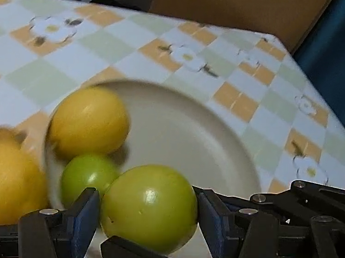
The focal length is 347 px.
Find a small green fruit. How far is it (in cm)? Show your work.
Pixel: (89, 177)
Edge pixels: (60, 186), (116, 165)
Apparent size = sqrt((116 - 60)^2 + (186 - 165)^2) = 60 px
Physical size ≈ 4.2 cm
Depth = focal length * physical size / apparent size = 347 * 4.2 / 60 = 24.3 cm
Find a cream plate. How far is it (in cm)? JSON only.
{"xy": [202, 136], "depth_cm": 34.6}
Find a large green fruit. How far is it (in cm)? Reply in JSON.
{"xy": [149, 207], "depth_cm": 14.8}
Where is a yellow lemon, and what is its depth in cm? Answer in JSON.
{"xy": [91, 122], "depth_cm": 25.3}
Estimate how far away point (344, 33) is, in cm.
58.5
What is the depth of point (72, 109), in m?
0.256
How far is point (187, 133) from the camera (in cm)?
34.4
